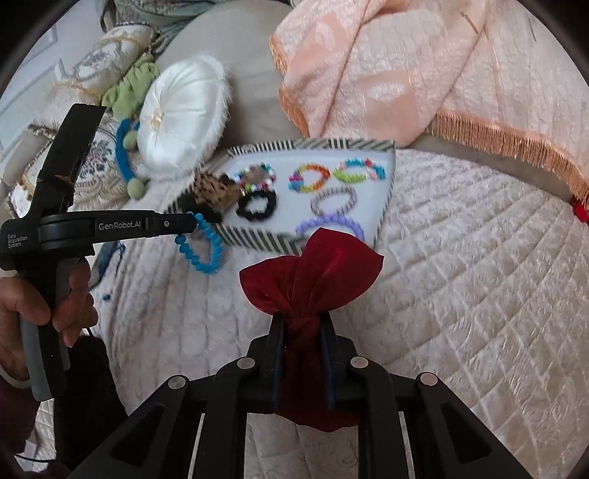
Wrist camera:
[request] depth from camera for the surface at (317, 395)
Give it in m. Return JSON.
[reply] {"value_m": 0.092}
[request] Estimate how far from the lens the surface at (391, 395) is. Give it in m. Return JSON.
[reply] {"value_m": 0.058}
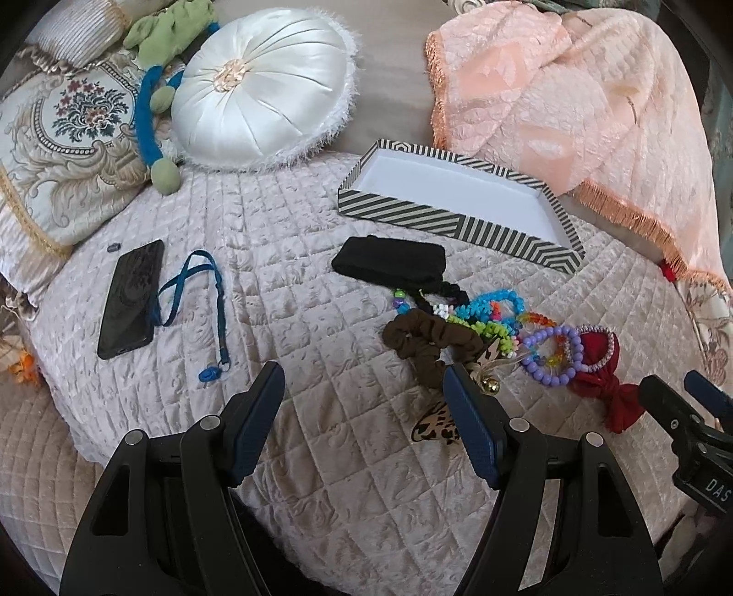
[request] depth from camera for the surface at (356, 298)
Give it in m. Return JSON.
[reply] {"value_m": 0.255}
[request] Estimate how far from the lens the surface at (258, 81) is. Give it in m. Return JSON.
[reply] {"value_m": 0.340}
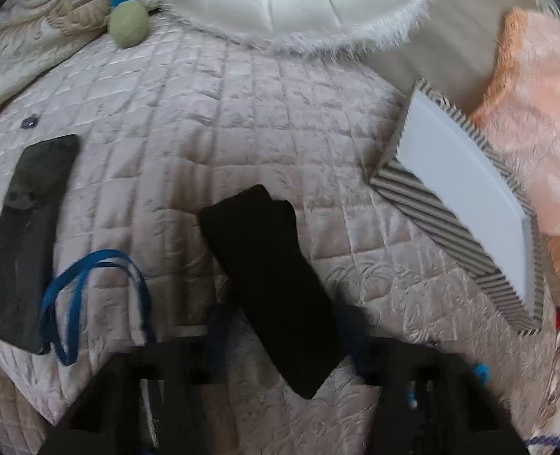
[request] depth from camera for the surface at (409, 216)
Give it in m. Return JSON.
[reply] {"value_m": 0.177}
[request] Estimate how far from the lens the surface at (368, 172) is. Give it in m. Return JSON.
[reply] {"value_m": 0.189}
